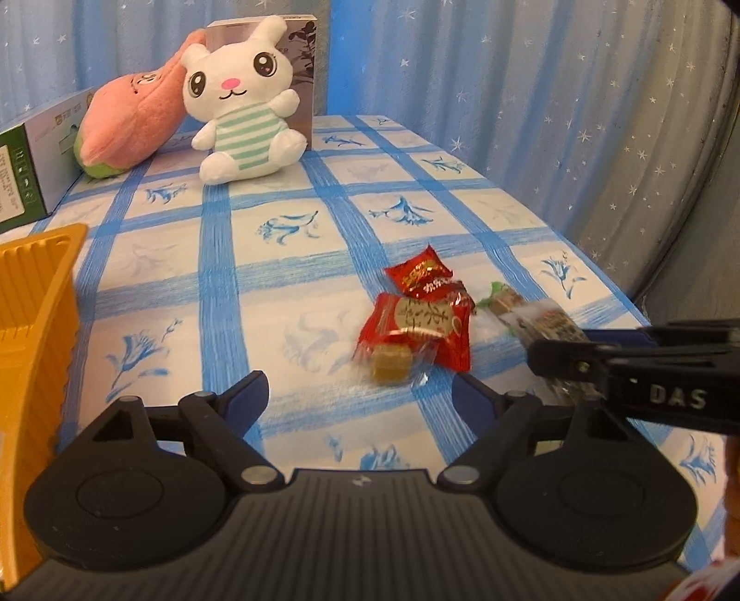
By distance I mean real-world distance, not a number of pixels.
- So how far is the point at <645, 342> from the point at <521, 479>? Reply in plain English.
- About 14.1 cm, straight-line.
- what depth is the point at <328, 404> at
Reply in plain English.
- That's 17.9 cm.
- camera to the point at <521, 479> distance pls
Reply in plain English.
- Depth: 5.4 cm.
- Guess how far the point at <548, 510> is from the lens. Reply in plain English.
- Around 4.5 cm.
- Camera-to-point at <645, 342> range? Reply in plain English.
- It's roughly 13.3 cm from the lens.
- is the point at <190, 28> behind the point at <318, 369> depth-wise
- Yes.
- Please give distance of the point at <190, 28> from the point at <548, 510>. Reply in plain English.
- Straight line: 77.4 cm.
